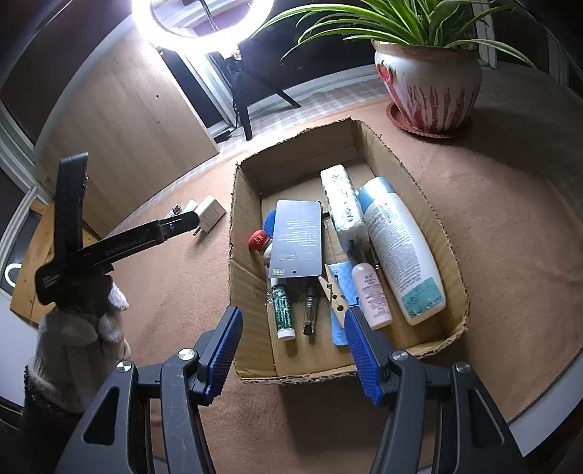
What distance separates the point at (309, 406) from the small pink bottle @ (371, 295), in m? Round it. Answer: 0.11m.
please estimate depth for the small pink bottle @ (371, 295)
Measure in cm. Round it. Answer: 17cm.
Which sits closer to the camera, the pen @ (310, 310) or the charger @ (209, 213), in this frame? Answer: The pen.
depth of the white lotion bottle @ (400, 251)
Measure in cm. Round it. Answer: 17cm.
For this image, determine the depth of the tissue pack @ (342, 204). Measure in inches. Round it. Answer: 7in.
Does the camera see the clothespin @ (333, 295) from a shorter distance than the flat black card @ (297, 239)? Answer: Yes.
